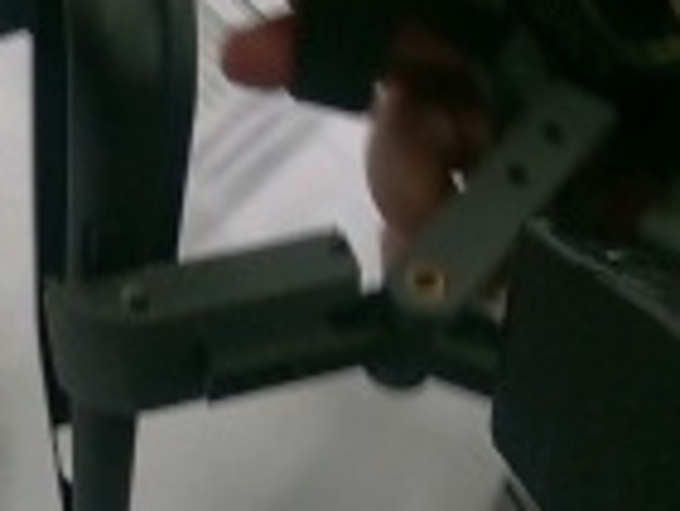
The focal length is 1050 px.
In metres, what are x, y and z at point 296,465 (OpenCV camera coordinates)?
(-0.015, 0.067, 0.340)

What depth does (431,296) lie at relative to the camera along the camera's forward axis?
0.480ft

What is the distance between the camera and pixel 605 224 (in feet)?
0.58

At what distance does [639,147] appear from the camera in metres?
0.17

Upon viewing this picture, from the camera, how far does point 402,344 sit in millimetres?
146

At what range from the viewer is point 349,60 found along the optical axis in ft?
0.69

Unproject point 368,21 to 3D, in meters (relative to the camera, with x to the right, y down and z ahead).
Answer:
(0.004, -0.044, 0.204)

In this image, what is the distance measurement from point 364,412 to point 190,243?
0.08m

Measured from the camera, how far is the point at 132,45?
12.9 cm

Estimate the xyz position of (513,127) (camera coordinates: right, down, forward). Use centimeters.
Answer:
(2.5, -1.9, 17.0)

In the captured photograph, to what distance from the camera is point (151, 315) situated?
132mm

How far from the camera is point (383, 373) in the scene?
5.92 inches

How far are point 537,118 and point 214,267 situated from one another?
0.06 metres

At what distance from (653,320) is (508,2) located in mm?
115

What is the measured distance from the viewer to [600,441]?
9.2cm

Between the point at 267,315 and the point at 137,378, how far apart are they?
0.02 m
